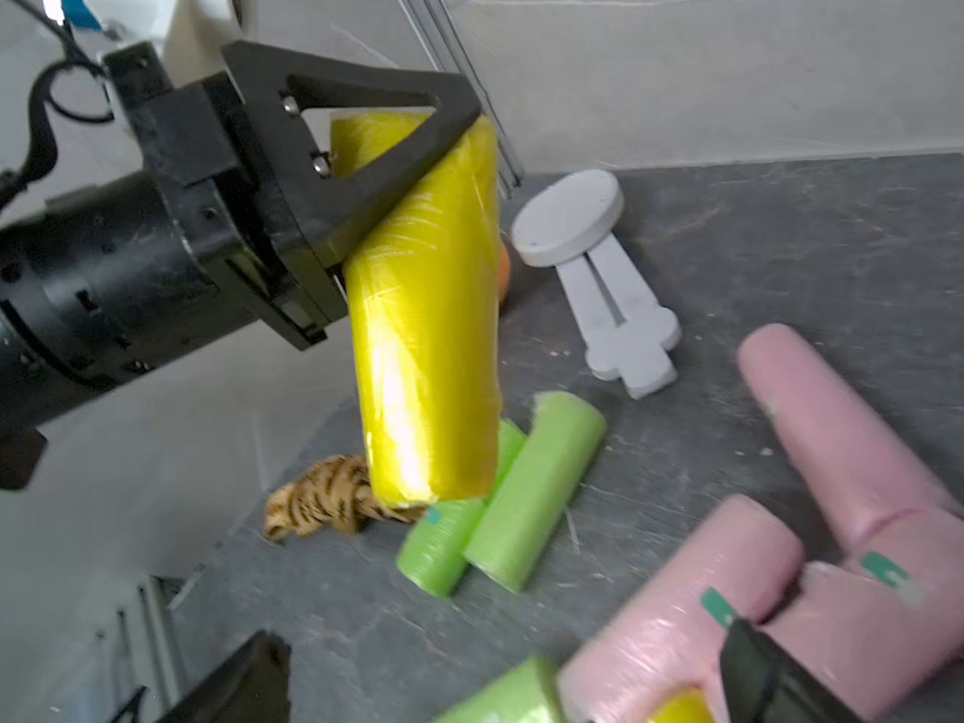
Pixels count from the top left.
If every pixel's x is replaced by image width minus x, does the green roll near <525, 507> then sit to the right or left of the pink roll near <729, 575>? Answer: right
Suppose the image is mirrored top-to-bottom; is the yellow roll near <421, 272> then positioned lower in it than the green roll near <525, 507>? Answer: yes
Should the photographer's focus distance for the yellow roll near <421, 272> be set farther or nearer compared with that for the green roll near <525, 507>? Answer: nearer
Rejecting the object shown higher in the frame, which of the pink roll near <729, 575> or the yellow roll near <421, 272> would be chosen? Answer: the pink roll
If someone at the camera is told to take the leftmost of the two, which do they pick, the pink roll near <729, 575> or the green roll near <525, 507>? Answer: the green roll
